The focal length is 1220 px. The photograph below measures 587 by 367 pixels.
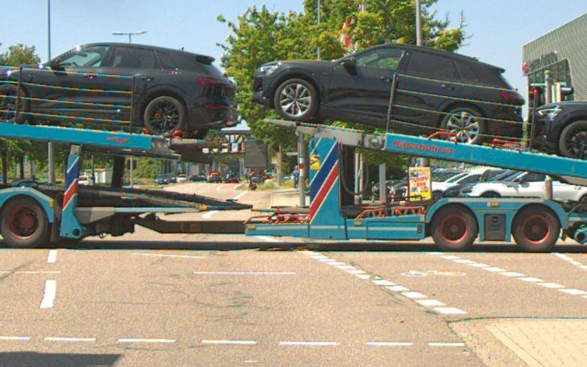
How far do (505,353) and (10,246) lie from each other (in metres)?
14.3

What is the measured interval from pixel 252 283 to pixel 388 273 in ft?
7.07

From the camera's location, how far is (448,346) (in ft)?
33.3

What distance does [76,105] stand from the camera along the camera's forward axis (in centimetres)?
2178

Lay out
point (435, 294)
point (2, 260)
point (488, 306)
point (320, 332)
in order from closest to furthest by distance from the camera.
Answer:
1. point (320, 332)
2. point (488, 306)
3. point (435, 294)
4. point (2, 260)

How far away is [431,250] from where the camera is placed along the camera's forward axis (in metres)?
20.2

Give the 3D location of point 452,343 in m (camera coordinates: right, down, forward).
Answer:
(1.34, 1.28, 10.30)

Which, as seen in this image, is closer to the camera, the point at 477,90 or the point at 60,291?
the point at 60,291

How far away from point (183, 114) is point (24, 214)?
10.8 ft

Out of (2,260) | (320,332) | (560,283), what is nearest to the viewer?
(320,332)

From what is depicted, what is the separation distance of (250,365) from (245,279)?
647 centimetres

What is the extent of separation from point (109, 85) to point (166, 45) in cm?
127

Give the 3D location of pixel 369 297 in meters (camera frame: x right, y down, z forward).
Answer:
(0.86, 1.20, 13.62)

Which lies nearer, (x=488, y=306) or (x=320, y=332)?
(x=320, y=332)

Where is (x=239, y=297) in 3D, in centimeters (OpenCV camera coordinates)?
(-60, 121, 1369)

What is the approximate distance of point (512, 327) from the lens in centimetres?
1109

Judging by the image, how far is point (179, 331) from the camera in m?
11.0

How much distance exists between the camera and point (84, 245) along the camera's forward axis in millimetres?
22666

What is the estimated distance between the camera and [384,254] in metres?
20.4

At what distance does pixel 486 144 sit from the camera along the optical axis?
67.0 feet

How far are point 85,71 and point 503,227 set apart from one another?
768 centimetres

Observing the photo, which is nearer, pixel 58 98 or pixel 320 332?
pixel 320 332

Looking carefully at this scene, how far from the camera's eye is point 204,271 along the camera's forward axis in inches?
663
